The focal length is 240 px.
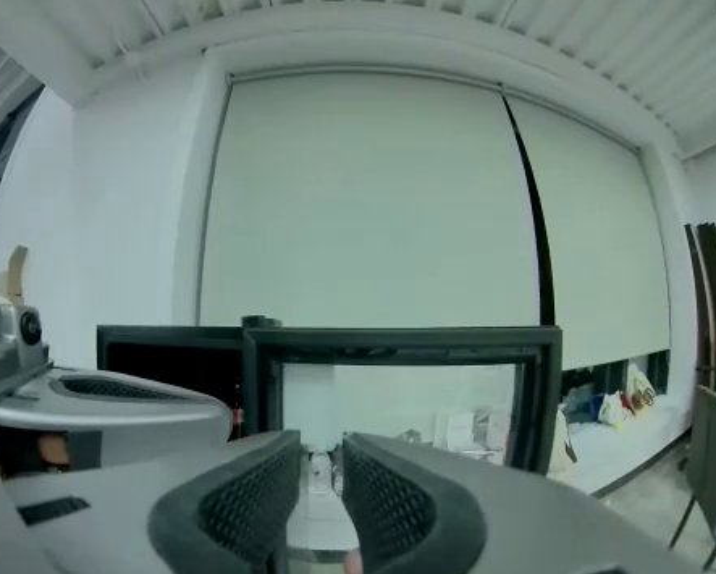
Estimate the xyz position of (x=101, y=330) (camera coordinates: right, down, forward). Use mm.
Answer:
(-469, 74, 296)

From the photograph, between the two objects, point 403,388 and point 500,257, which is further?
point 500,257

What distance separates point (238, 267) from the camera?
100.2 cm

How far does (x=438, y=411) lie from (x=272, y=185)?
1.295 metres

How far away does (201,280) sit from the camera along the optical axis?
957mm

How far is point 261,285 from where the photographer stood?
1007 millimetres

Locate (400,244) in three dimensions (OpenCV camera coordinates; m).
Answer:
(0.193, -0.192, 1.120)

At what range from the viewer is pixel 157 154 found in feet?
2.841

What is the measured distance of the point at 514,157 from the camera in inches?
50.68

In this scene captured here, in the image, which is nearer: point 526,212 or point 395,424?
point 395,424

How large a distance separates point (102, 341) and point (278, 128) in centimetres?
125.5

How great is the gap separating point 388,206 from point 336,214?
24.7 centimetres

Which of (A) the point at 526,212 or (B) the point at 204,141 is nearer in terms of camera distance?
(B) the point at 204,141

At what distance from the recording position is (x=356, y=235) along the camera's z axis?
1097 millimetres

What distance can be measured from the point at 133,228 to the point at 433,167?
147.7cm

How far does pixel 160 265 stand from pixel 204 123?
29.53 inches

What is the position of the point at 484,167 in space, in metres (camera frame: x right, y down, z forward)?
(0.705, -0.656, 1.244)

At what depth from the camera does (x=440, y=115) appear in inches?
49.52

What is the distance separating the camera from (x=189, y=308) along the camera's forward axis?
0.865 meters

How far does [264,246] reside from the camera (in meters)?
1.031

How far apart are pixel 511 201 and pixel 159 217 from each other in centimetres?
174.5
